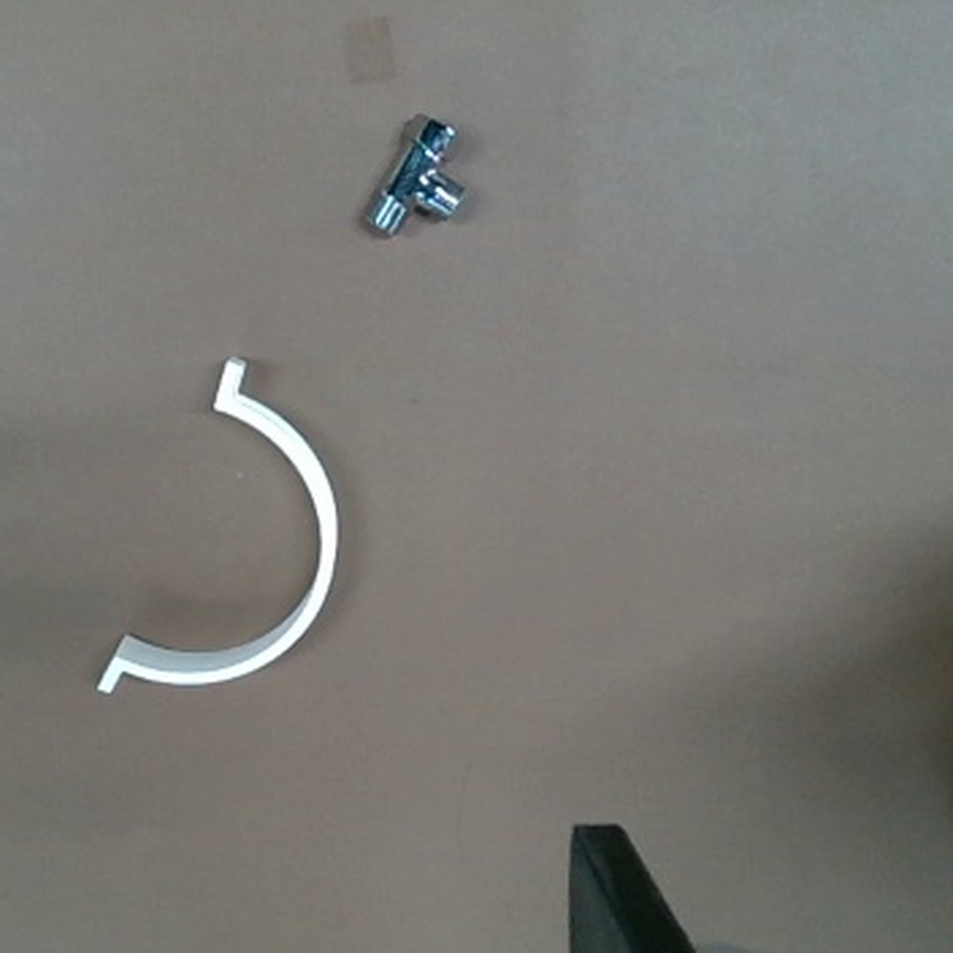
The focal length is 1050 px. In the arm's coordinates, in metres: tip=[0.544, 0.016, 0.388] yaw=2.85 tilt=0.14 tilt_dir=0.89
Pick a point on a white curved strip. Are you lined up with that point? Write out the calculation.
White curved strip: at (152, 661)
Where the gripper would land: (352, 412)
Gap right in the image ≈ -0.110 m
Gap up in the image ≈ -0.133 m
Image right, in the arm's axes = (cos(yaw), sin(yaw)) = (cos(2.85), sin(2.85)) = (-0.958, 0.287)
Image up, in the arm's axes = (-sin(yaw), cos(yaw)) = (-0.287, -0.958)
Move = gap right × image right + gap up × image up = -0.110 × (-0.958, 0.287) + (-0.133) × (-0.287, -0.958) = (0.144, 0.096) m
Target = tip + move = (0.544, 0.016) + (0.144, 0.096) = (0.688, 0.112) m
Length of the move = √(0.144² + 0.096²) = 0.173 m
Lined up (within 0.02 m)? 0.173 ≥ 0.02, so no
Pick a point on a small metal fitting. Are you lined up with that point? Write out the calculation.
Small metal fitting: at (418, 185)
Where the gripper would land: (352, 412)
Gap right in the image ≈ 0.034 m
Gap up in the image ≈ 0.115 m
Image right, in the arm's axes = (cos(yaw), sin(yaw)) = (cos(2.85), sin(2.85)) = (-0.958, 0.287)
Image up, in the arm's axes = (-sin(yaw), cos(yaw)) = (-0.287, -0.958)
Move = gap right × image right + gap up × image up = 0.034 × (-0.958, 0.287) + 0.115 × (-0.287, -0.958) = (-0.066, -0.100) m
Target = tip + move = (0.544, 0.016) + (-0.066, -0.100) = (0.478, -0.084) m
Length of the move = √((-0.066)² + (-0.100)²) = 0.120 m
Lined up (within 0.02 m)? 0.120 ≥ 0.02, so no
